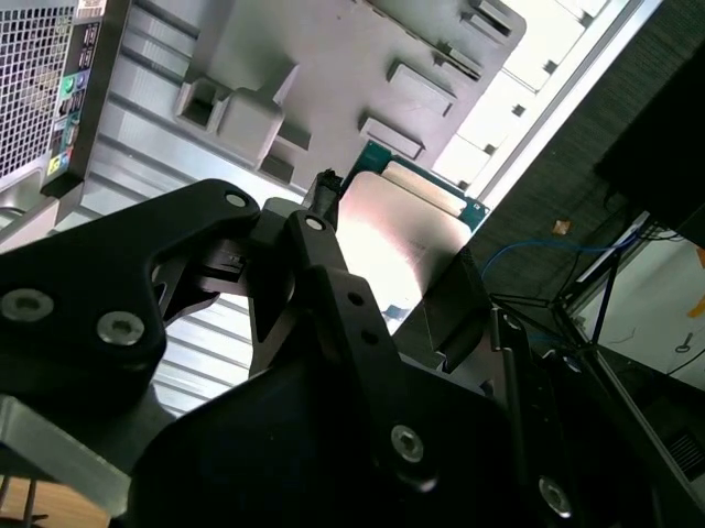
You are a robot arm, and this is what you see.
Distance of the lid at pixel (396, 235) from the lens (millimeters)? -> 152 millimeters.
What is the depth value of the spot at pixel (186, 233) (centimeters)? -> 9.0 centimeters.
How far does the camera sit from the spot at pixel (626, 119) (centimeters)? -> 117.8 centimeters.
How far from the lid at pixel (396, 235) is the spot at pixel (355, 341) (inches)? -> 3.1 inches.
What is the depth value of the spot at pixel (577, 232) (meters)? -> 1.362 meters.
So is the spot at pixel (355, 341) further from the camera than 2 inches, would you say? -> Yes.
